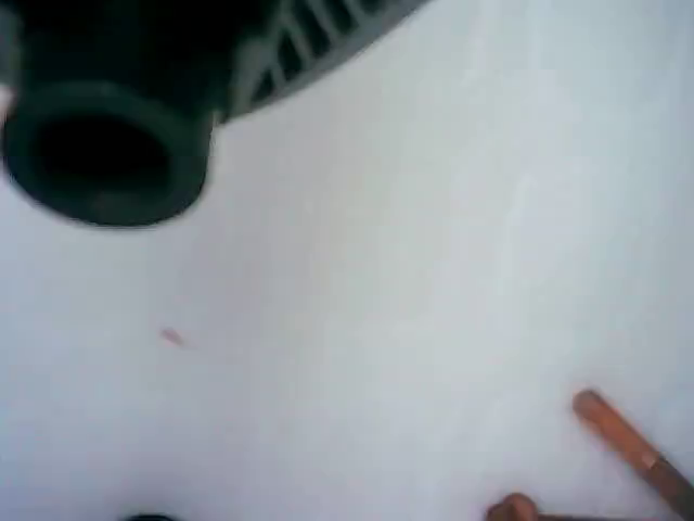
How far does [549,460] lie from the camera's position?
239 mm

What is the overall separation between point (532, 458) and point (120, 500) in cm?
23.6

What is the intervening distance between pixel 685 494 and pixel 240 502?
0.220 metres

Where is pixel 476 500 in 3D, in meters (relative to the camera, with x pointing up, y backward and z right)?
(-0.122, -0.244, 0.067)

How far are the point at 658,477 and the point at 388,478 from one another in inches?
4.91

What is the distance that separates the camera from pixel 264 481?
274 mm

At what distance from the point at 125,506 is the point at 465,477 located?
20.0 centimetres

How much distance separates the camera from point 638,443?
0.227m

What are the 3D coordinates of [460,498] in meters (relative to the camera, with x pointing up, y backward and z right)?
(-0.122, -0.246, 0.059)

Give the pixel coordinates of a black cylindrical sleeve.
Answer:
[104,153]

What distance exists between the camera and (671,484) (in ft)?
0.719

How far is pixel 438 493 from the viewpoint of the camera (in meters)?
0.249

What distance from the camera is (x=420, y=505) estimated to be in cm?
25.0

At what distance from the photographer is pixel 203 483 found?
283mm

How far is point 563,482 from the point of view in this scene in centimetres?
23.5
